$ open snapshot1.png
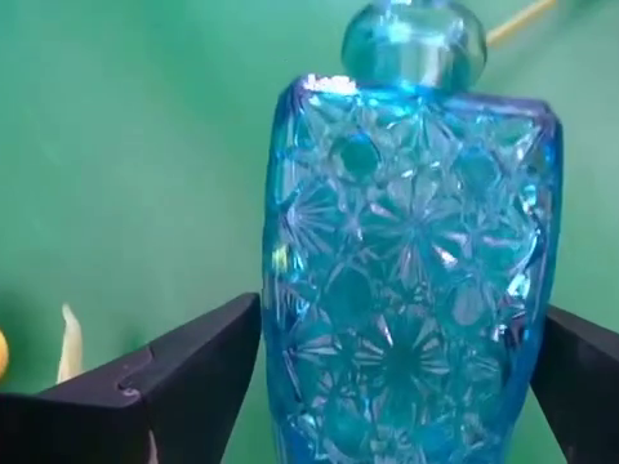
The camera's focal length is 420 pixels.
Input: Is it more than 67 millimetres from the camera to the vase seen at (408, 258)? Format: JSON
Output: {"result": true}
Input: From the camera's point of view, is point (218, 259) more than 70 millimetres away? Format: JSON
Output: {"result": true}
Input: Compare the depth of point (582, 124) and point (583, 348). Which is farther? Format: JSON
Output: {"result": "point (582, 124)"}
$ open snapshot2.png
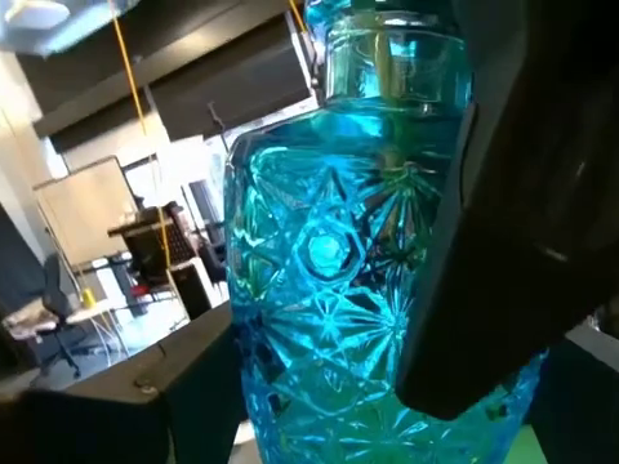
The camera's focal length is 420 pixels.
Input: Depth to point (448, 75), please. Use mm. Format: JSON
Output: {"result_mm": 80}
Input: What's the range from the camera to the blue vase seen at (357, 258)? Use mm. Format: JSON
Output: {"result_mm": 75}
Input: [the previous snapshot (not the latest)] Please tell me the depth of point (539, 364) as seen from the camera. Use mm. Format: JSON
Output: {"result_mm": 87}
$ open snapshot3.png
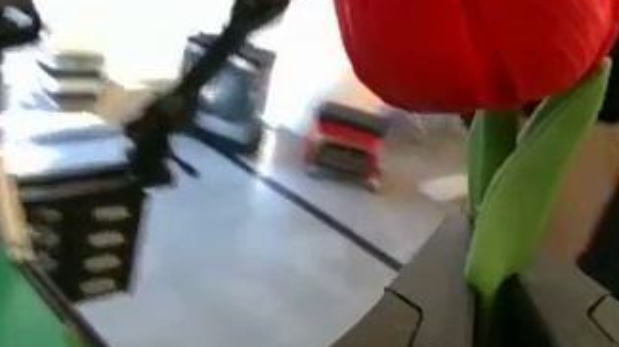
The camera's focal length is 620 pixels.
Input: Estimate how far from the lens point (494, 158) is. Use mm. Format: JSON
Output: {"result_mm": 80}
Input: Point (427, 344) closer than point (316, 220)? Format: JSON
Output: {"result": true}
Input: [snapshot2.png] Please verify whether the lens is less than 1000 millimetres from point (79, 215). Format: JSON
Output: {"result": false}
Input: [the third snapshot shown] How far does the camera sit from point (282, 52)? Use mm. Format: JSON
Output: {"result_mm": 3634}
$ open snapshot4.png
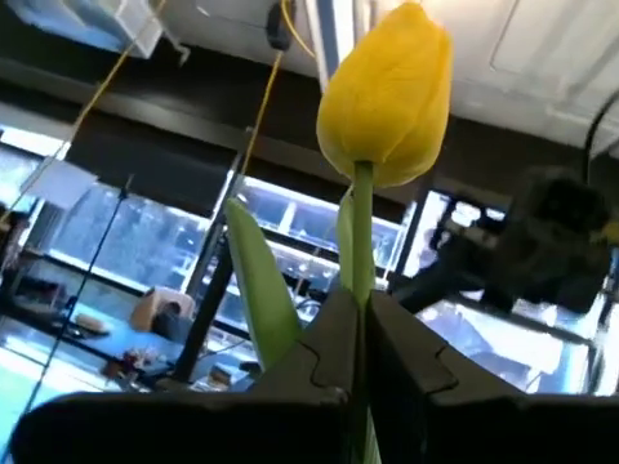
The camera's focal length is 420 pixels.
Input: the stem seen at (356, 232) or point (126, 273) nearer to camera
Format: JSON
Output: {"result": "stem seen at (356, 232)"}
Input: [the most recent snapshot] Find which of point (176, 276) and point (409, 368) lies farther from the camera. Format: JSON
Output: {"result": "point (176, 276)"}
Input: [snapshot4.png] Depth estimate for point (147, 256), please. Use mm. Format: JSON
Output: {"result_mm": 3530}
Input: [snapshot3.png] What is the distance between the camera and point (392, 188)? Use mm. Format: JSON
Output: {"result_mm": 3464}
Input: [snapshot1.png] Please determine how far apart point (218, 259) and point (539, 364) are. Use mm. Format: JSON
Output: {"result_mm": 109}
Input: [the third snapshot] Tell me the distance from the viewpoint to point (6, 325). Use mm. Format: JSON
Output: {"result_mm": 729}
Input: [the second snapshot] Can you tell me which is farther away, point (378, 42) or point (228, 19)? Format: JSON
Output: {"result": "point (228, 19)"}
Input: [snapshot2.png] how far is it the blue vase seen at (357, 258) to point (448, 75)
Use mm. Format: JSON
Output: {"result_mm": 40}
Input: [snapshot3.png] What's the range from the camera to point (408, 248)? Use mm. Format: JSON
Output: {"result_mm": 2853}
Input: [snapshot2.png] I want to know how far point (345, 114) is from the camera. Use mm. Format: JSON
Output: {"result_mm": 79}
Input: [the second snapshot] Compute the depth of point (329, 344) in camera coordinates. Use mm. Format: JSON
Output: {"result_mm": 81}
